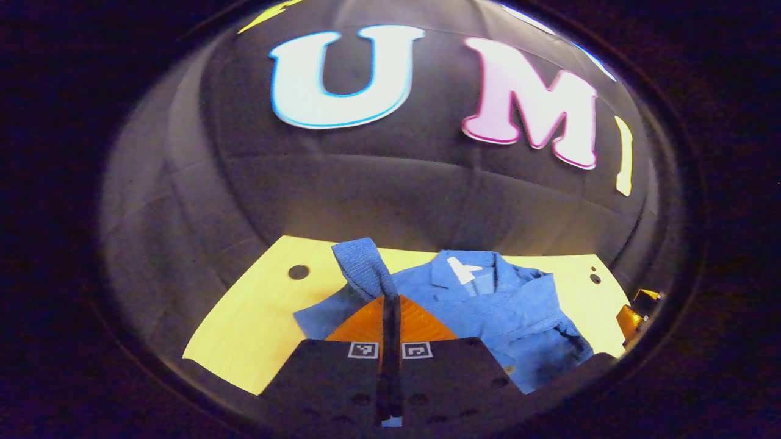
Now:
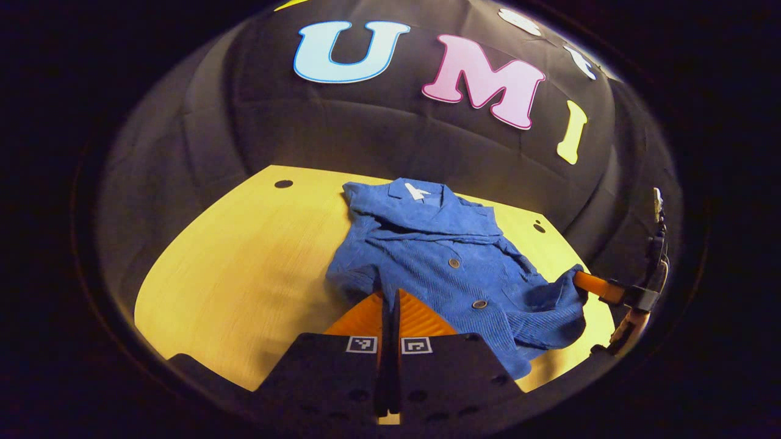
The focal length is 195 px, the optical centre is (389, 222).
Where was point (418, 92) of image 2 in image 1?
[458, 133]
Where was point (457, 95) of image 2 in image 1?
[513, 131]
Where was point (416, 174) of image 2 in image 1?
[461, 243]
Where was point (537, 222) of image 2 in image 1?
[592, 270]
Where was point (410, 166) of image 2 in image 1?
[454, 234]
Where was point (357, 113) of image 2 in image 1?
[377, 170]
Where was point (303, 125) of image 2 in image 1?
[310, 188]
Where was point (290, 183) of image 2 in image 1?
[306, 269]
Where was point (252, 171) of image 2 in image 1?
[265, 240]
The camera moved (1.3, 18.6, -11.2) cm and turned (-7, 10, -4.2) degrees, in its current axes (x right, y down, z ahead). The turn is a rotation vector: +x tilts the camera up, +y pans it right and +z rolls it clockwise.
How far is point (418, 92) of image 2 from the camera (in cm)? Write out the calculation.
Match in image 1: (458, 133)
Lens distortion: too large to triangulate
Estimated depth ≈ 42.9 cm
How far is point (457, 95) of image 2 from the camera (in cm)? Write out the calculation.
Match in image 1: (513, 131)
Lens distortion: too large to triangulate
Estimated depth ≈ 42.2 cm
